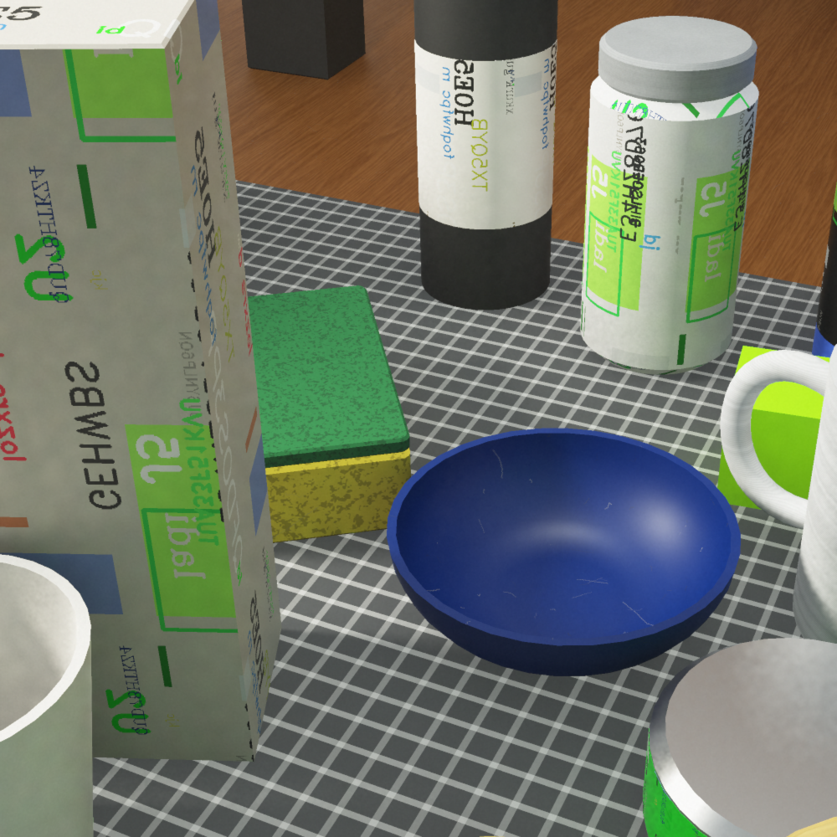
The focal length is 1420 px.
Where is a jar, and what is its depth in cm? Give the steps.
Location: (667, 191)
Opposite edges: (643, 372), (683, 16)
Apparent span = sqrt((683 - 643)**2 + (372 - 16)**2) = 358 px
Real span ~ 14.1 cm
Distance from the camera = focal length * real span / apparent span = 1420 * 14.1 / 358 = 55.9 cm
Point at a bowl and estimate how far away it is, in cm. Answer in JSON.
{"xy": [562, 549], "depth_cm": 48.9}
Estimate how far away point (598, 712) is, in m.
0.430
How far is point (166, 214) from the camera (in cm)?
31.9
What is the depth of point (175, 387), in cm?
34.5
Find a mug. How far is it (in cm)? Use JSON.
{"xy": [777, 501], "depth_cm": 47.3}
